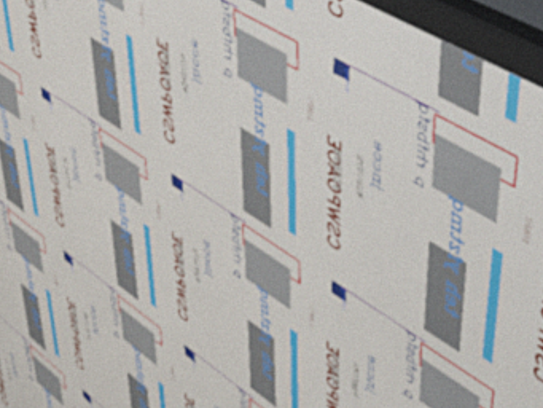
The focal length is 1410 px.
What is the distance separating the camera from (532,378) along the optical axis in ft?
1.18

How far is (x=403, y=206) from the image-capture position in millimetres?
371

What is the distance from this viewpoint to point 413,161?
14.20 inches

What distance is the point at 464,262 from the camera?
1.188ft

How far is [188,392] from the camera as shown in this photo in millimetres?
515

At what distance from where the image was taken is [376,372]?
16.32 inches
